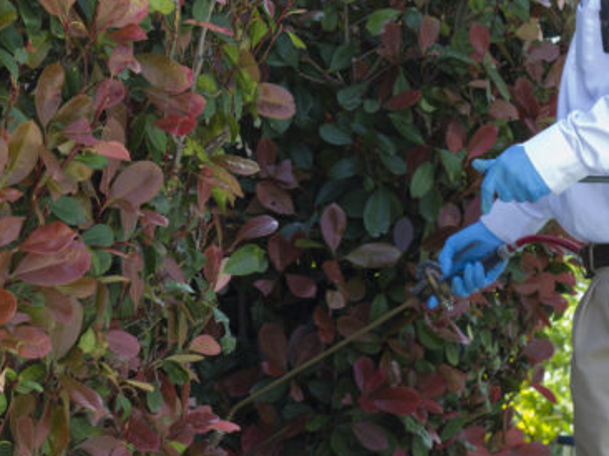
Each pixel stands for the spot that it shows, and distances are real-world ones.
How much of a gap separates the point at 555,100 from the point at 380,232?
0.66 m

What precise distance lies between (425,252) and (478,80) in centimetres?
48

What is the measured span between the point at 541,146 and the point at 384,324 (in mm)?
1369

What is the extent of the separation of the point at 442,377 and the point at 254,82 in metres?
1.40

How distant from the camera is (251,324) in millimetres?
5290

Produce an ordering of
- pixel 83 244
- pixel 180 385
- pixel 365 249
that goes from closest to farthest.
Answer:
pixel 83 244 < pixel 180 385 < pixel 365 249

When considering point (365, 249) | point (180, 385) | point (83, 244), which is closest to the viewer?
point (83, 244)

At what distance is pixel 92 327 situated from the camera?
3.38 metres

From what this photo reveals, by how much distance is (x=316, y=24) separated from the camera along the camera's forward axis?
17.0 ft

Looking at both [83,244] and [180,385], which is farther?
[180,385]

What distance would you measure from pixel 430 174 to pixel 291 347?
2.02ft

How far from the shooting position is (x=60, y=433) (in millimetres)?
3331

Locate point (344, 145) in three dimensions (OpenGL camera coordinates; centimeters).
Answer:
(11, 22, -509)

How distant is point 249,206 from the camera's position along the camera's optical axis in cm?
498

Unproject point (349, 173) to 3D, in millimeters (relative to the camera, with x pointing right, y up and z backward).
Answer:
(118, 146, -5009)

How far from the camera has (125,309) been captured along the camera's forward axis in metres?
3.55

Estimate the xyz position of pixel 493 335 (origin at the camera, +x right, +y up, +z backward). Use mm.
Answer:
(529, -302, -5322)

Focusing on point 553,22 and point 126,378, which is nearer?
point 126,378

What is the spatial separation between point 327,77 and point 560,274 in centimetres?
94

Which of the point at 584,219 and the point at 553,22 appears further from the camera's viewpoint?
the point at 553,22

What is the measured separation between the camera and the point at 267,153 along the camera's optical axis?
494cm

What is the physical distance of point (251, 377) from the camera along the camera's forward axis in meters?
5.20

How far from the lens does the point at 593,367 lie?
3.99m
